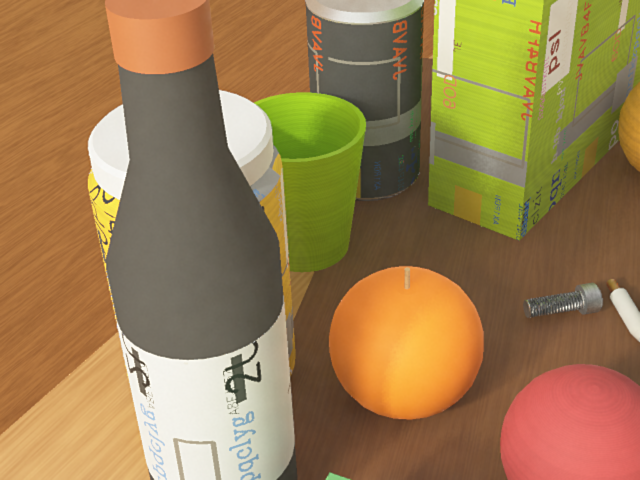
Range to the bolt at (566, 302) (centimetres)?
51.4 centimeters
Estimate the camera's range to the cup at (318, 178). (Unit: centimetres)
51.3 centimeters
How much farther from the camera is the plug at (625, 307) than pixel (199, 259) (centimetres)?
19.2 centimeters
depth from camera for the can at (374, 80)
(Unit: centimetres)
55.8 centimeters
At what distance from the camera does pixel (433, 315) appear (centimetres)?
43.4 centimeters
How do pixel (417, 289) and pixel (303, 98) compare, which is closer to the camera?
pixel (417, 289)
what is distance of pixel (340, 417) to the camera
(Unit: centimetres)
47.1 centimeters
